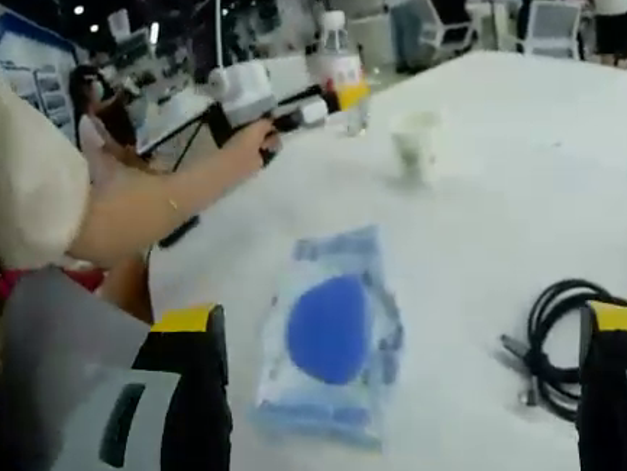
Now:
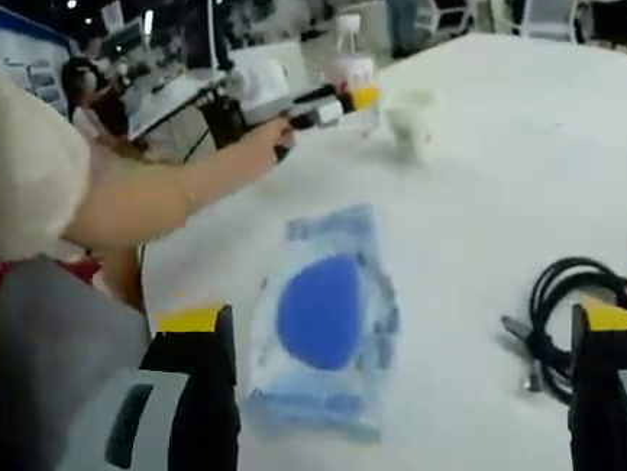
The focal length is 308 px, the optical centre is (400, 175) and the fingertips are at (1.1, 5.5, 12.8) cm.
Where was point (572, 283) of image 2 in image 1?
[570, 304]
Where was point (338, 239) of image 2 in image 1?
[345, 260]
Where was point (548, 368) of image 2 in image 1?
[544, 384]
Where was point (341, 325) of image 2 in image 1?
[347, 342]
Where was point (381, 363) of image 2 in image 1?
[386, 378]
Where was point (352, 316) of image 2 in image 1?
[359, 334]
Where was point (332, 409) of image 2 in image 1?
[338, 420]
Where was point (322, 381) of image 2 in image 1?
[329, 395]
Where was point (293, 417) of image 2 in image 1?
[301, 427]
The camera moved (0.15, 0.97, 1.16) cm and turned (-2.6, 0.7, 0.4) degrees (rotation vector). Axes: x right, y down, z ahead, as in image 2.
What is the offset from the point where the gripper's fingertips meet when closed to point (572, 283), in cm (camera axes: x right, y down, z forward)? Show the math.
Match in image 1: (570, 304)
Lens distortion: too large to triangulate
Estimated depth ≈ 20.7 cm
Right of the camera ≈ 13.8 cm
Down from the camera ≈ 8.6 cm
Offset = (right, down, depth) - fingertips = (13.8, 8.6, 20.7) - (1.1, 5.5, 12.8) = (12.7, 3.1, 7.9) cm
Between the fingers? no
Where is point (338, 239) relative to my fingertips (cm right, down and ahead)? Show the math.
Match in image 1: (345, 260)
Lens distortion: small
Corrected for the turn = (345, 260) rotated by (2.6, -0.7, -0.4) degrees = (342, 246)
Shift in y = 246 - 239 = 7 px, too small to triangulate
Estimated depth ≈ 29.7 cm
Right of the camera ≈ -6.2 cm
Down from the camera ≈ 6.4 cm
Offset = (right, down, depth) - fingertips = (-6.2, 6.4, 29.7) - (1.1, 5.5, 12.8) = (-7.3, 0.9, 16.9) cm
Between the fingers? no
